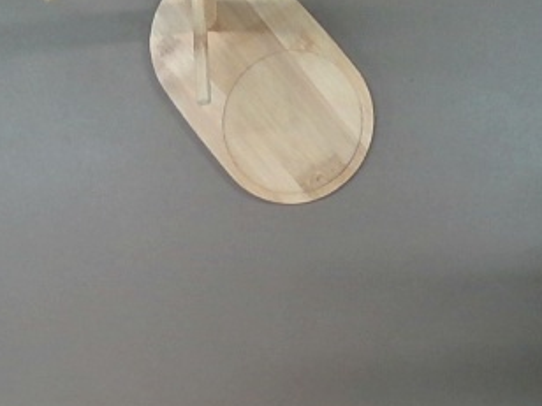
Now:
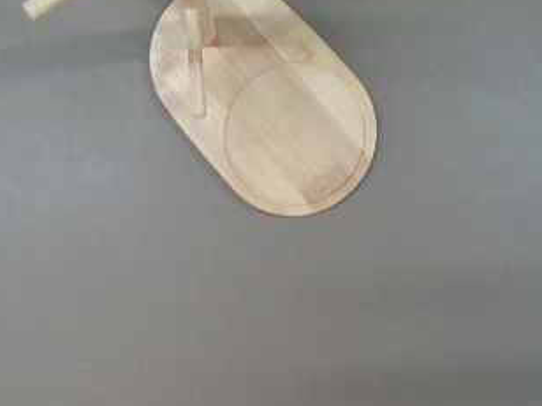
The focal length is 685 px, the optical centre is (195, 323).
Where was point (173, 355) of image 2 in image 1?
[165, 339]
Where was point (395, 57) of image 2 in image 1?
[394, 48]
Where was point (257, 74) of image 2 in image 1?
[258, 61]
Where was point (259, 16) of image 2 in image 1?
[261, 2]
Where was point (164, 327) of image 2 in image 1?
[157, 311]
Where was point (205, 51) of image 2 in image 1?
[209, 36]
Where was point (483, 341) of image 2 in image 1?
[469, 332]
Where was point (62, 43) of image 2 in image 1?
[61, 21]
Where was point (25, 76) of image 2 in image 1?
[23, 54]
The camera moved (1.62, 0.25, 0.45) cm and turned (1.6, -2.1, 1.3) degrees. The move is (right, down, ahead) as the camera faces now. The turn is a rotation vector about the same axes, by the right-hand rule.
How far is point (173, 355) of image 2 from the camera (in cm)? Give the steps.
In image 1: (165, 339)
Lens distortion: small
Corrected for the turn = (165, 339) rotated by (-1.6, 2.1, -1.3) degrees = (191, 359)
Parallax in x = 191 - 173 = 18 px
Pixels from centre = 191 - 195 = -4 px
Depth = (focal length · move right - pixels from centre · move ahead) / parallax = (685 · 1.62 - (-4) · 0.45) / 18 = (1109.7 - (-1.8)) / 18 = 1111.5 / 18 = 61.8 cm
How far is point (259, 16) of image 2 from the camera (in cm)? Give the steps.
In image 1: (261, 2)
Lens distortion: small
Corrected for the turn = (261, 2) rotated by (-1.6, 2.1, -1.3) degrees = (278, 22)
Parallax in x = 278 - 259 = 19 px
Pixels from centre = 278 - 195 = 83 px
Depth = (focal length · move right - pixels from centre · move ahead) / parallax = (685 · 1.62 - 83 · 0.45) / 19 = (1109.7 - 37.35) / 19 = 1072.35 / 19 = 56.4 cm
